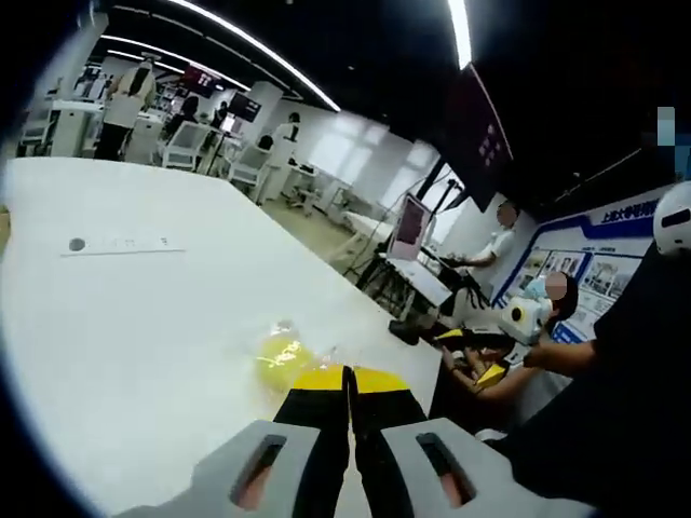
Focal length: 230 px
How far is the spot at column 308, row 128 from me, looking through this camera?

5.44 m

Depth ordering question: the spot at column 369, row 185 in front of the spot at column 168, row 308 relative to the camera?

No

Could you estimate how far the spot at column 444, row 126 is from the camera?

0.58 m

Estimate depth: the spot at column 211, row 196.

0.72 m

